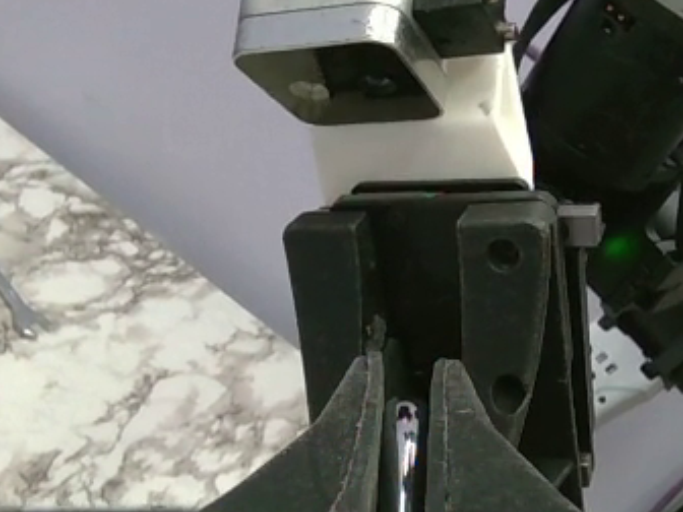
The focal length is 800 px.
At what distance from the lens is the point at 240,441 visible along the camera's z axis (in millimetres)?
749

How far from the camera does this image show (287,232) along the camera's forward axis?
20.4cm

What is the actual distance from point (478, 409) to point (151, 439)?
63.1 cm

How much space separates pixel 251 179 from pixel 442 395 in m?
0.788

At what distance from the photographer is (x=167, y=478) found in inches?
26.68

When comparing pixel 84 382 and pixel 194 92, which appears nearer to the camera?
pixel 84 382

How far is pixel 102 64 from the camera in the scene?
91.3 cm

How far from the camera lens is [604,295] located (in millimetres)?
314

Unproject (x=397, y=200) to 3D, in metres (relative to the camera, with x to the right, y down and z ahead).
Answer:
(0.014, -0.014, 0.201)

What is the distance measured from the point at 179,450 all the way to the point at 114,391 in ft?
0.254

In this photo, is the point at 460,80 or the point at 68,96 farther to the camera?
the point at 68,96

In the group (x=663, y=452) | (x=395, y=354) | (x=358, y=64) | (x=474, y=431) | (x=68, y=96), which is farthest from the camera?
(x=68, y=96)

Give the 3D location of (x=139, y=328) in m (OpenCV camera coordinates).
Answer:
(-0.192, 0.070, 0.798)

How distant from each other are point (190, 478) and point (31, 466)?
0.126 m

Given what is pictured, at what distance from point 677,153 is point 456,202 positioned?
0.426 ft

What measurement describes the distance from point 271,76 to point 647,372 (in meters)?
0.433

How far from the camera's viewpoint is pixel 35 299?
761 mm

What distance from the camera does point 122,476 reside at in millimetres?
659

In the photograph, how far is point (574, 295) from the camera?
209 mm

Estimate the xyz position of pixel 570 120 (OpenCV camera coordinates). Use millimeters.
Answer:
(73, -43, 249)

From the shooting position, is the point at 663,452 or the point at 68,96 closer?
the point at 663,452

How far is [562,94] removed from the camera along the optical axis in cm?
24.9

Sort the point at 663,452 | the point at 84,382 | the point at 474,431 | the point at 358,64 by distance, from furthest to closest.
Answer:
the point at 663,452, the point at 84,382, the point at 358,64, the point at 474,431
